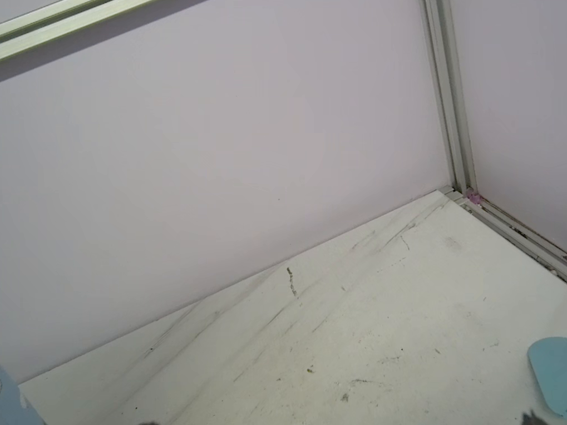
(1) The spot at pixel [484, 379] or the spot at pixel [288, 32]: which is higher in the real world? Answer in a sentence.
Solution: It's the spot at pixel [288, 32].
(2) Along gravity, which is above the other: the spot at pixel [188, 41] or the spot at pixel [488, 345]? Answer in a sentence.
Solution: The spot at pixel [188, 41] is higher.
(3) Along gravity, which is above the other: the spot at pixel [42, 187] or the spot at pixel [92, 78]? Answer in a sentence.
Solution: It's the spot at pixel [92, 78].
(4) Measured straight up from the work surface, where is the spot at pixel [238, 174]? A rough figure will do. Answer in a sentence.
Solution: It's 14cm up.
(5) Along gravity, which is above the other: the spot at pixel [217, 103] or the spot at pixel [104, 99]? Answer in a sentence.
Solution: It's the spot at pixel [104, 99].
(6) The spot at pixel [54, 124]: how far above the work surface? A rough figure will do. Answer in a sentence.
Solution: It's 29cm up.
